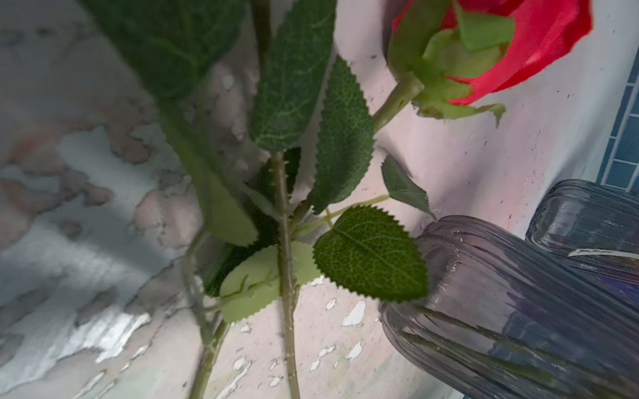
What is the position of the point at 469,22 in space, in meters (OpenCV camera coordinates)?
(0.040, -0.044, 0.096)

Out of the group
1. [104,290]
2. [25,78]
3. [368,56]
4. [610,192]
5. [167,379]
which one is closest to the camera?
[25,78]

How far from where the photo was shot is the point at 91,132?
0.070 meters

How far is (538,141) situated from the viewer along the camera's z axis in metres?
0.324

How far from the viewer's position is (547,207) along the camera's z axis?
1.383 feet

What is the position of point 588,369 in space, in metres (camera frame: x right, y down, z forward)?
(0.121, 0.073, 0.146)

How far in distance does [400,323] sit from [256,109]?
0.167 m

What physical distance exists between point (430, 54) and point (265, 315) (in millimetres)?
110

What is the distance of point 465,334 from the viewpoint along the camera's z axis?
0.172 meters

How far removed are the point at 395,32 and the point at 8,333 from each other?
142mm

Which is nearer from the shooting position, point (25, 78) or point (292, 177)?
point (25, 78)

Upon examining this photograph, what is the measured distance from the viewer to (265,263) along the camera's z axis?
0.354 ft

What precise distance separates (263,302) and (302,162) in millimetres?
53

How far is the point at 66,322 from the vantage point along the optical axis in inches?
3.01

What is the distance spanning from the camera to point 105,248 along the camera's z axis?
78mm

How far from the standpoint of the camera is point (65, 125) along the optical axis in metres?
0.066

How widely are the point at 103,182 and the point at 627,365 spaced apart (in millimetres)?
213

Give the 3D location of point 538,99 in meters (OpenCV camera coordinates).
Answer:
(0.173, -0.072, 0.280)

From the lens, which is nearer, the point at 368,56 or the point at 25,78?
the point at 25,78

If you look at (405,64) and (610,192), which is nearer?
(405,64)

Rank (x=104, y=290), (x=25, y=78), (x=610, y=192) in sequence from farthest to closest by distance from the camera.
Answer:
1. (x=610, y=192)
2. (x=104, y=290)
3. (x=25, y=78)

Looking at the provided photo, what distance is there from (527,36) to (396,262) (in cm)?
8.0

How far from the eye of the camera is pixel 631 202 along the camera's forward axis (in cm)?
38.6
